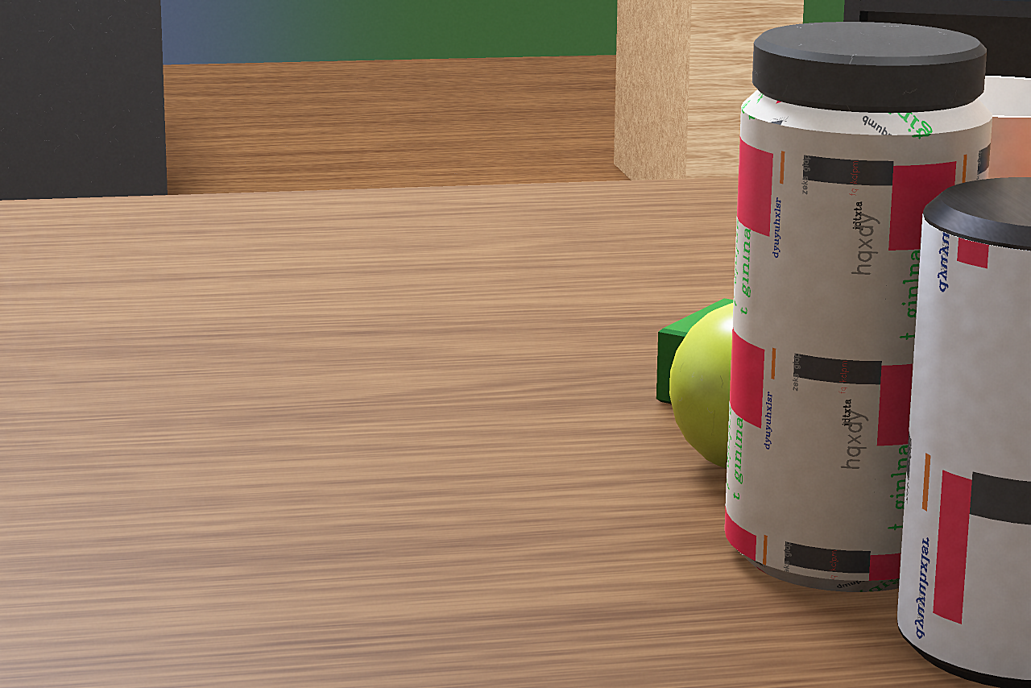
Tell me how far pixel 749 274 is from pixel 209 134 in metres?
3.85

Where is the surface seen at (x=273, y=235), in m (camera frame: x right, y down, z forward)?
(-0.110, -0.049, 1.034)

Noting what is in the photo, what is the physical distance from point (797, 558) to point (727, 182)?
52.6 centimetres

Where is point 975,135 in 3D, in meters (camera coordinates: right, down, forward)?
(0.124, -0.056, 0.614)

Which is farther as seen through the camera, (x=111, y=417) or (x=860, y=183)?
(x=111, y=417)

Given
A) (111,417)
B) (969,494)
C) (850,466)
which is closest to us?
(969,494)

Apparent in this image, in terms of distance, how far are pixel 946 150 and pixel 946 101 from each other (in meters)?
0.01

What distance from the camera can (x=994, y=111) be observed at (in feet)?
3.05

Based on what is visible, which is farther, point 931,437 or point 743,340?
point 743,340

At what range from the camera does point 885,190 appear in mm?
606

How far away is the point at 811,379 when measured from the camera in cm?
62.5

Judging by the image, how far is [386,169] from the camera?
412.0 cm

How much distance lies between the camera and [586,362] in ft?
2.80

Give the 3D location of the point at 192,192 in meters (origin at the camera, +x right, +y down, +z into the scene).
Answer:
(-0.556, -0.260, 3.927)

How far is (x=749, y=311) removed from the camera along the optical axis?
2.090 feet

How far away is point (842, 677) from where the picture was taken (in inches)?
23.31

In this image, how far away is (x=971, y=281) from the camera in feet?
1.84

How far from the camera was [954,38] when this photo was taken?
63.1 centimetres

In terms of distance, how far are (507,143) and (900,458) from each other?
12.280 feet

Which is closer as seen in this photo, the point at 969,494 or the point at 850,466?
the point at 969,494

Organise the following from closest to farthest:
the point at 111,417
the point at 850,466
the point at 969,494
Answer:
the point at 969,494 < the point at 850,466 < the point at 111,417

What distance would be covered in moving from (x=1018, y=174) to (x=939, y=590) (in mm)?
308

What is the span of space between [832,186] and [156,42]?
3.07 m
